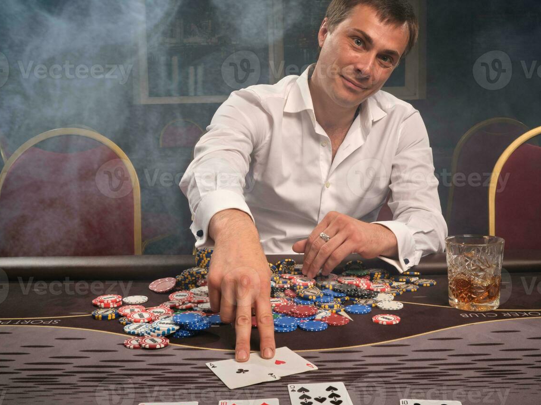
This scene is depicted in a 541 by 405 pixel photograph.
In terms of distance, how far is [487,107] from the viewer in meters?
3.78

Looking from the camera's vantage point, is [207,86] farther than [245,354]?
Yes

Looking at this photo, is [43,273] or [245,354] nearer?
[245,354]

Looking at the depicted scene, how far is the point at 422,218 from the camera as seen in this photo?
164 cm

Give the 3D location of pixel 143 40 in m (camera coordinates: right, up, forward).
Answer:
(-0.87, 1.11, 3.69)

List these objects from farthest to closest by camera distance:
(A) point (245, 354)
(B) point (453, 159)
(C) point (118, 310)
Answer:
(B) point (453, 159), (C) point (118, 310), (A) point (245, 354)

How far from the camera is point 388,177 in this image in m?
1.97

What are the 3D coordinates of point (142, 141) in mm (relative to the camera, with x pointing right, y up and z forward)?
(-879, 424, 3717)

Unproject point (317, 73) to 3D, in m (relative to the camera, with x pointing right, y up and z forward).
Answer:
(0.16, 0.44, 1.86)

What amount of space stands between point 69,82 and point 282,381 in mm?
3350

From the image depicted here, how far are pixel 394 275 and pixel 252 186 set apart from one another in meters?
0.76

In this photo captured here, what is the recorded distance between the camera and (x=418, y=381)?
79 centimetres

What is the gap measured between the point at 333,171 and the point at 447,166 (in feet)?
6.90

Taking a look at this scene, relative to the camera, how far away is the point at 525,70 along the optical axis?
3.75 metres

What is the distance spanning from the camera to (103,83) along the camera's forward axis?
145 inches

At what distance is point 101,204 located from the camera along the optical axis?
2.03 metres

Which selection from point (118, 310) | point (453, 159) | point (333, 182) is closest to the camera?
point (118, 310)

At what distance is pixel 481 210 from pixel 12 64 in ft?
10.6

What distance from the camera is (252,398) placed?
750 mm

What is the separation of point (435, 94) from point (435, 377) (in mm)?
3264

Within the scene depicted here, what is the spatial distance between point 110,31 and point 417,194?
2.73 m

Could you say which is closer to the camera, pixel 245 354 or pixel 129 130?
pixel 245 354

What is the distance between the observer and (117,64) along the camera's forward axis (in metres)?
3.70
